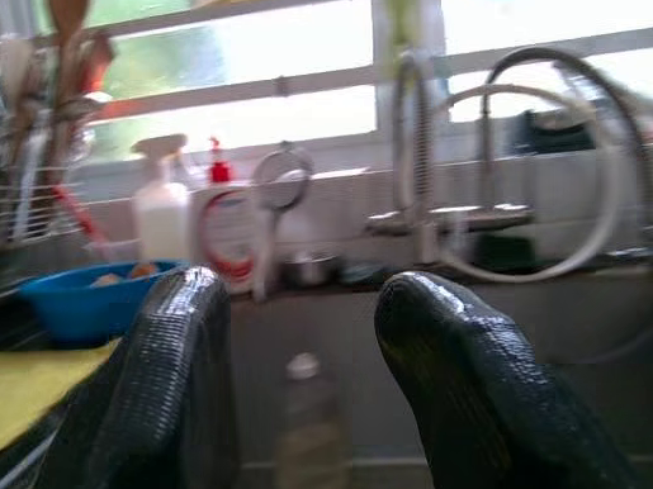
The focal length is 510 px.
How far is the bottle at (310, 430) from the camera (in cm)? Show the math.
Real size ~ 7.0 cm
Edge pixels: (282, 430), (344, 430)
Size in pixels = 344 - 282 = 62 px
Depth = focal length * real size / size in pixels = 510 * 7.0 / 62 = 57.6 cm
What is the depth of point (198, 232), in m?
0.608
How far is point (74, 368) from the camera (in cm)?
39.5
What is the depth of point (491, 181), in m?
0.564
